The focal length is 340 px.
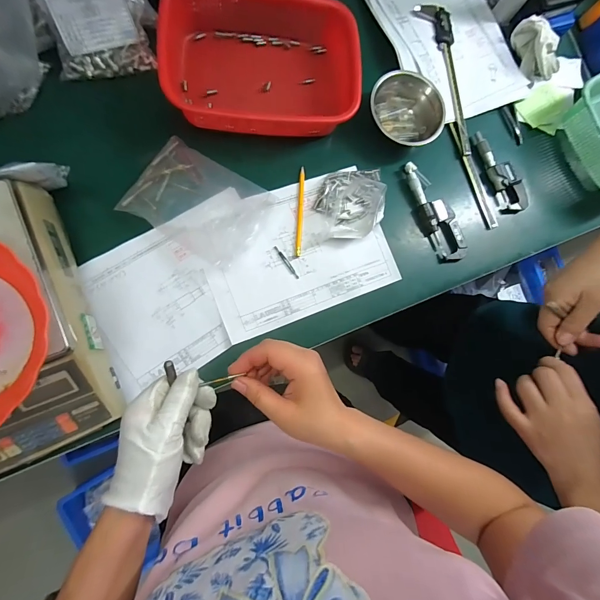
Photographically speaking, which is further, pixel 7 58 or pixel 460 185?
pixel 460 185

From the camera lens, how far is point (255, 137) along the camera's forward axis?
1.892 ft

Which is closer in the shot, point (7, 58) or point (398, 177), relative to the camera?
point (7, 58)

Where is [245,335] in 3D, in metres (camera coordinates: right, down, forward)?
(-0.082, 0.054, 0.510)

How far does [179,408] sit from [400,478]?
0.678ft

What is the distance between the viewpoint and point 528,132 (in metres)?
0.622

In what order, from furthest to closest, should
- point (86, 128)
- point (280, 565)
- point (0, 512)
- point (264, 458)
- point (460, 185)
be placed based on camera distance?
point (0, 512)
point (460, 185)
point (86, 128)
point (264, 458)
point (280, 565)

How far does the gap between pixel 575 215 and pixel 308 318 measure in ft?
1.764

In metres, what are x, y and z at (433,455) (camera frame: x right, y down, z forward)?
(0.121, 0.141, 0.300)

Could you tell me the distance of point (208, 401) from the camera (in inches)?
11.86

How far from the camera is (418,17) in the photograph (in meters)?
0.584

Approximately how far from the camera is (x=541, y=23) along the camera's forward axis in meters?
0.565

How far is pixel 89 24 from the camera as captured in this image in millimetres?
480

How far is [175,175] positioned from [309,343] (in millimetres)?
324

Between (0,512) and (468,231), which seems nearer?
(468,231)

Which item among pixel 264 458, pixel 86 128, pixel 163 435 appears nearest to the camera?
pixel 163 435

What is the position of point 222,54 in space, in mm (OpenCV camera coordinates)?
(-122, -390, 542)

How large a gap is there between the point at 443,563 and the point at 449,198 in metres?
0.550

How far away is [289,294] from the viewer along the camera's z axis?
52.9 centimetres

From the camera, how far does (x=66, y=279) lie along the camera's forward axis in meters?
0.429

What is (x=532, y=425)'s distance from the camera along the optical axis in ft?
1.084

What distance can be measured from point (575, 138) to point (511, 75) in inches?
6.39

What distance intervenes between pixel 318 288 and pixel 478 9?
603 millimetres
